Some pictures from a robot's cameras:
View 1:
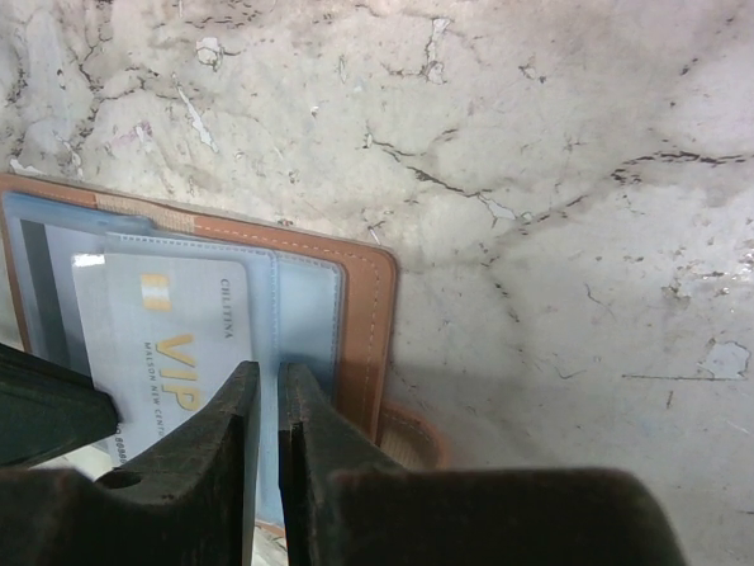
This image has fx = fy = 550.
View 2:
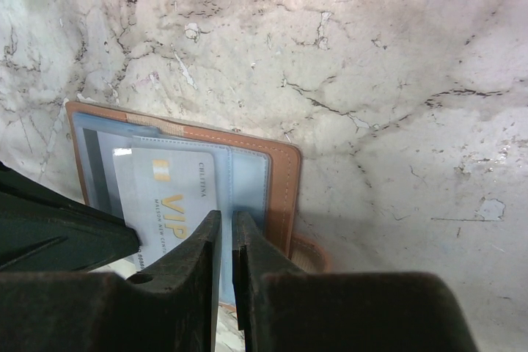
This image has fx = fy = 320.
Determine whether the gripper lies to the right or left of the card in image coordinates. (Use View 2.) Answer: right
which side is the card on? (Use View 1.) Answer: left
